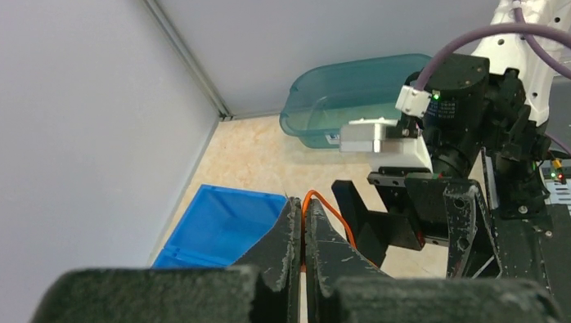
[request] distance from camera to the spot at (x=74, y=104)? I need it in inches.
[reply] 28.2 inches.
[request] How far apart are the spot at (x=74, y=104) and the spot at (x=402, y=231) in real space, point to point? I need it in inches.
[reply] 26.6 inches.
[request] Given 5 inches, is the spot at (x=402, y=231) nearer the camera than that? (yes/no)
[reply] No.
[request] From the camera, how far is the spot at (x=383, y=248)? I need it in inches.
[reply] 14.2 inches.
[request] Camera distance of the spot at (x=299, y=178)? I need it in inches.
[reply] 32.3 inches.
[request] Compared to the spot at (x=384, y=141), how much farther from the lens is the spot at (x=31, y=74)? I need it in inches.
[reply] 15.1 inches.
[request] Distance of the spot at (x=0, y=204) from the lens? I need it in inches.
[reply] 23.5 inches.
